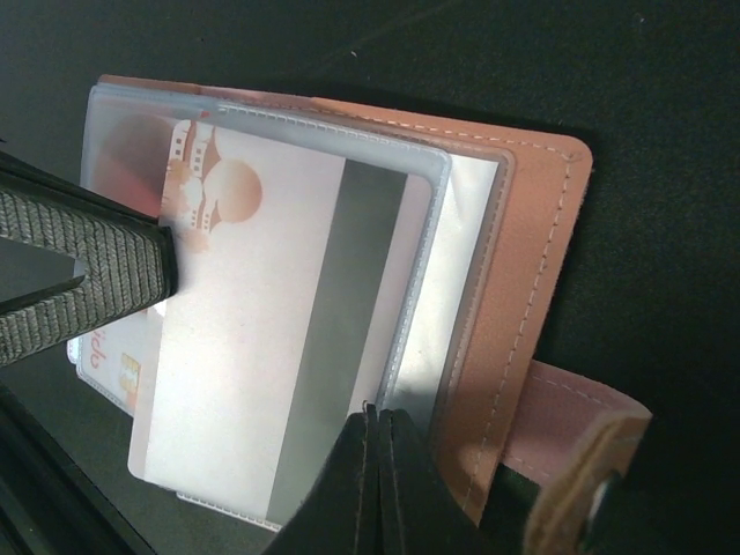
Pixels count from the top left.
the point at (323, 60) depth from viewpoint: 114 millimetres
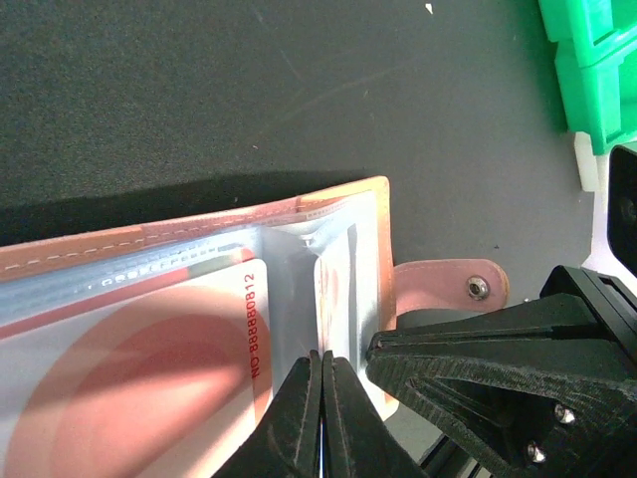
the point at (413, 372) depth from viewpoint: 136 millimetres
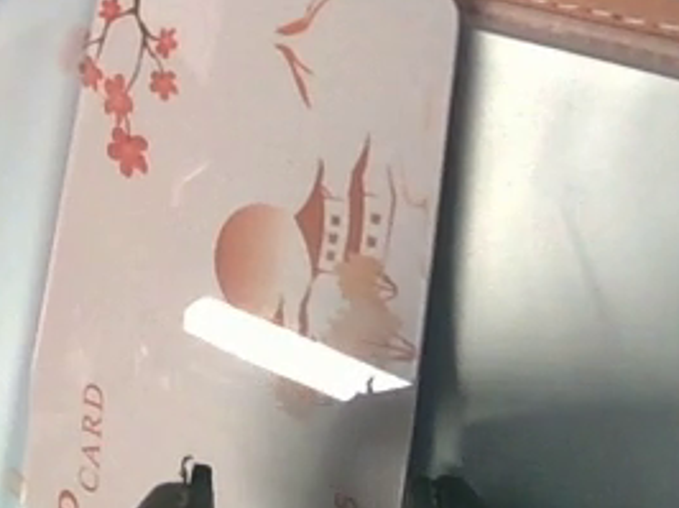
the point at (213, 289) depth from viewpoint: 109 millimetres
